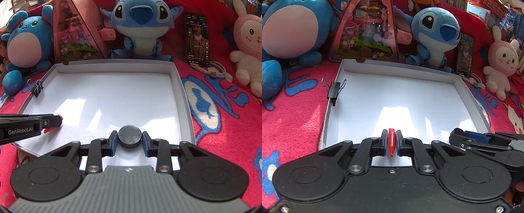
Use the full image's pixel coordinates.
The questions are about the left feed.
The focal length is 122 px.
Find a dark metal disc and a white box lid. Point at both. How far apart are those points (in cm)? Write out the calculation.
Dark metal disc: pixel (129, 136), depth ≈ 14.9 cm
White box lid: pixel (183, 91), depth ≈ 18.6 cm
Offset in the image plane ≈ 10.7 cm
Depth offset = 18.6 − 14.9 = 3.7 cm
Distance = √(offset in the image plane² + depth offset²) = √(10.7² + 3.7²) = 11.3 cm
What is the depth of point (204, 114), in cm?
19.1
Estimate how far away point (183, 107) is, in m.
0.179
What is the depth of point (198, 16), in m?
0.250
